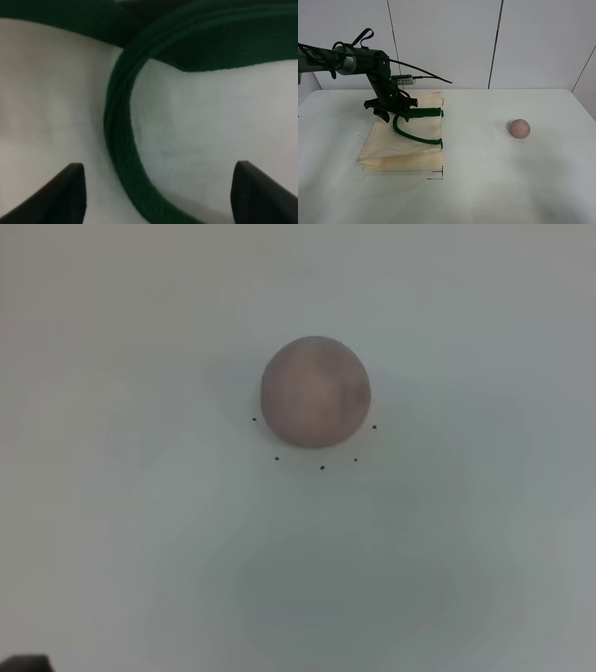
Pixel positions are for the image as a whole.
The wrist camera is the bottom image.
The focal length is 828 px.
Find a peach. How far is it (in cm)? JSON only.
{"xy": [314, 389], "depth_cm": 47.7}
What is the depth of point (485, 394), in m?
0.543
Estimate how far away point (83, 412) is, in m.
0.529
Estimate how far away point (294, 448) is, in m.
0.509
